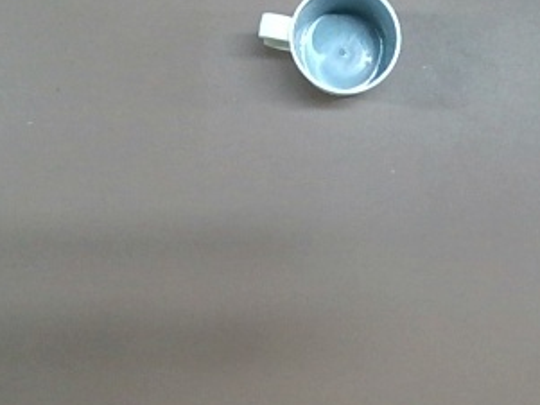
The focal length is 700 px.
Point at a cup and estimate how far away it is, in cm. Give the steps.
Pixel: (343, 33)
Endpoints: (304, 2), (387, 74)
Span in the image = sqrt((387 - 304)**2 + (74 - 2)**2) = 110 px
Actual span ~ 9.0 cm
Distance = focal length * actual span / span in the image = 700 * 9.0 / 110 = 57.3 cm
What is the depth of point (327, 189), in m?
0.627
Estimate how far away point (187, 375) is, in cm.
64.9
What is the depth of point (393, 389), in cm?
65.3
